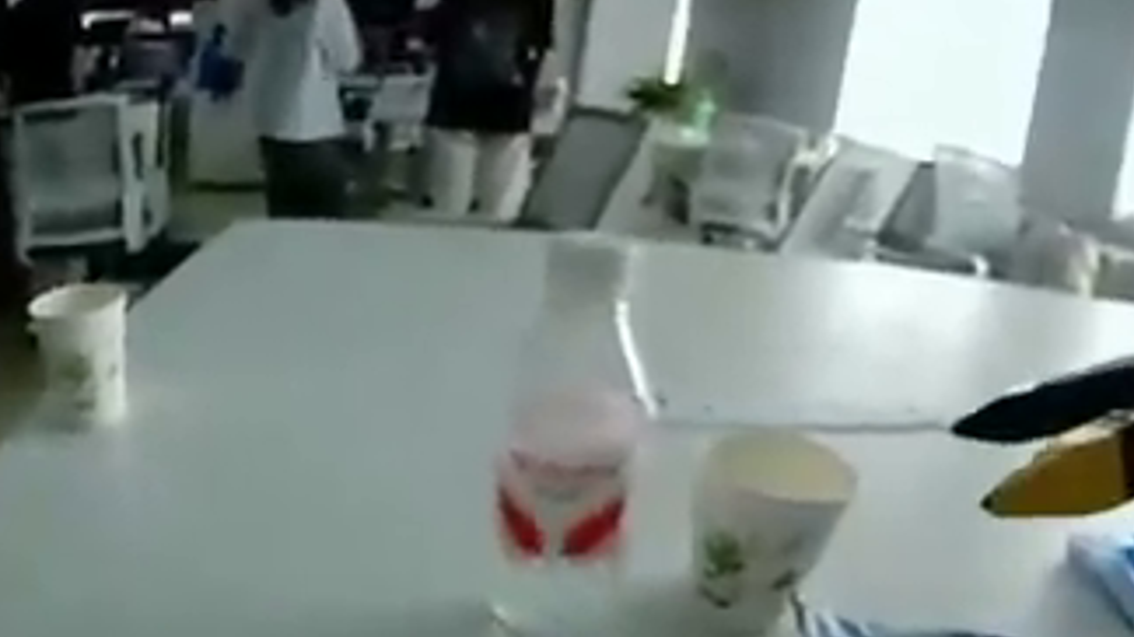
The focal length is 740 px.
If the aim is to nudge the paper cup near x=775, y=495 so it ends up nearer the bottle near x=579, y=411, should the gripper contact the paper cup on its left or right side from the camera's perspective? Answer in JSON.

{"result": "right"}

If the paper cup tows the bottle near x=579, y=411 behind it, which way is the pair heading in the image, right or left? Answer in JSON.

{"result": "right"}

